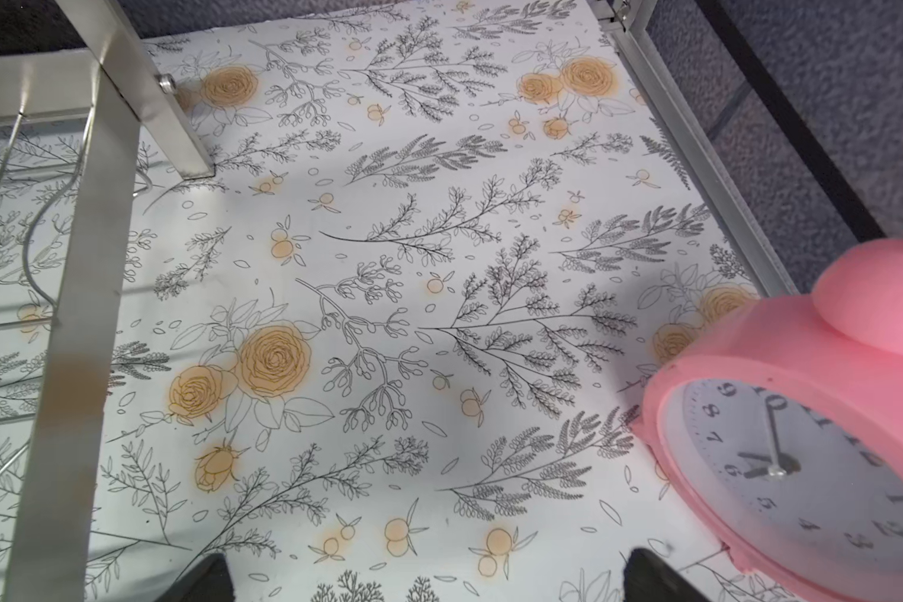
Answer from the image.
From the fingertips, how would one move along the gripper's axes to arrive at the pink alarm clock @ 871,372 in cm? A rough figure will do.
Right 12 centimeters, up 3 centimeters, forward 3 centimeters

